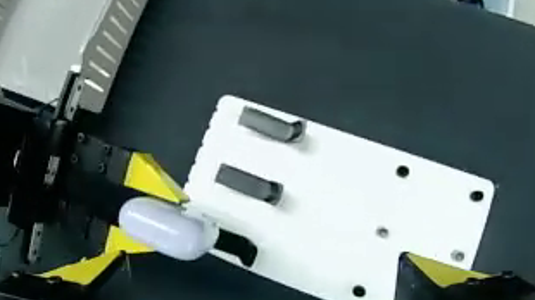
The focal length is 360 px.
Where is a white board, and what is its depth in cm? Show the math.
Pixel: (377, 207)
Opposite edges: (306, 293), (358, 137)
Apparent size = sqrt((358 - 306)**2 + (293 - 137)**2) = 164 px
Real size ~ 15.9 cm
Depth = focal length * real size / apparent size = 360 * 15.9 / 164 = 34.9 cm
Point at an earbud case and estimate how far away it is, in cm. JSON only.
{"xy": [164, 230], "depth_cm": 17.0}
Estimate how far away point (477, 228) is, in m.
0.299
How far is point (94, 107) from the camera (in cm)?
41.0
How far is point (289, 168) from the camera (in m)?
0.353
